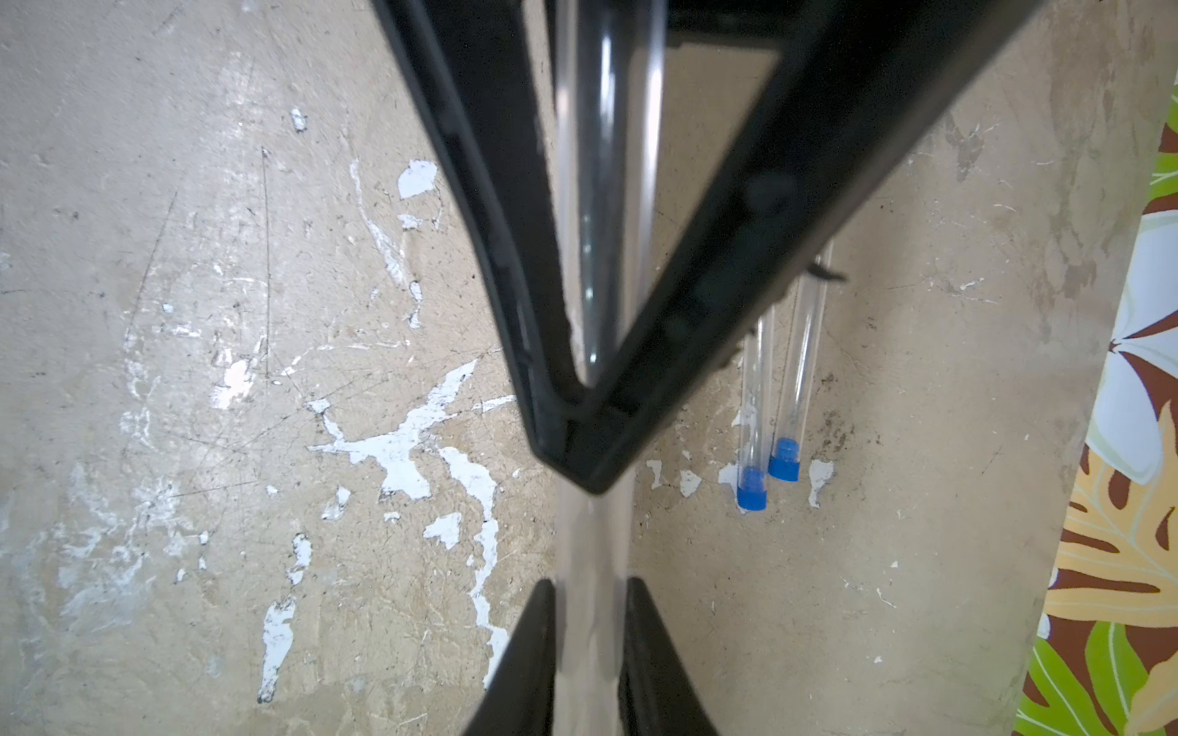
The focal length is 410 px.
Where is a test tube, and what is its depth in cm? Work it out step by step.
Position in the image: (812, 287)
Opposite edges: (782, 479), (812, 277)
Apparent size = sqrt((812 - 782)^2 + (479 - 277)^2) = 204 px
Real size: about 11.1 cm
Depth = focal length * real size / apparent size = 410 * 11.1 / 204 = 22.3 cm
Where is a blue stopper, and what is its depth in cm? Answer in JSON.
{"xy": [783, 463], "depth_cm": 23.7}
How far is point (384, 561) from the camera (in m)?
0.181
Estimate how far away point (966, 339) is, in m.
0.297
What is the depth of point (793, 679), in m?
0.281
